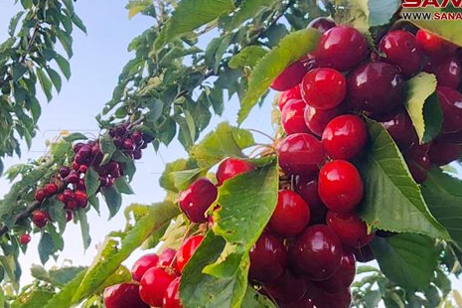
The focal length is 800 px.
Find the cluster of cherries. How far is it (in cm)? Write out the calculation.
Location: (79, 169)
Edges: (19, 237), (138, 130)
Span in the image = √((138 - 19)² + (237 - 130)²) = 160 px
Physical span ≈ 23.0 cm
Depth = focal length × physical span / span in the image = 800 × 23.0 / 160 = 115.0 cm
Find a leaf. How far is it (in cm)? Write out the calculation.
Location: (392, 190)
Edges: (368, 120), (414, 232)
Span in the image = √((414 - 368)² + (232 - 120)²) = 121 px
Physical span ≈ 5.0 cm
Depth = focal length × physical span / span in the image = 800 × 5.0 / 121 = 33.1 cm
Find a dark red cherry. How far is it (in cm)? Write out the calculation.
Location: (316, 253)
Edges: (301, 275), (332, 230)
Span in the image = √((332 - 301)² + (275 - 230)²) = 55 px
Physical span ≈ 2.3 cm
Depth = focal length × physical span / span in the image = 800 × 2.3 / 55 = 33.5 cm
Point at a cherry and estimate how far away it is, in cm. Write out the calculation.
Location: (341, 48)
Edges: (314, 55), (366, 43)
Span in the image = √((366 - 314)² + (55 - 43)²) = 53 px
Physical span ≈ 2.4 cm
Depth = focal length × physical span / span in the image = 800 × 2.4 / 53 = 36.2 cm
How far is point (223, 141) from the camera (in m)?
0.37
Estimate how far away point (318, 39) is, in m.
0.38
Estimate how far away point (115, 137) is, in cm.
115.1
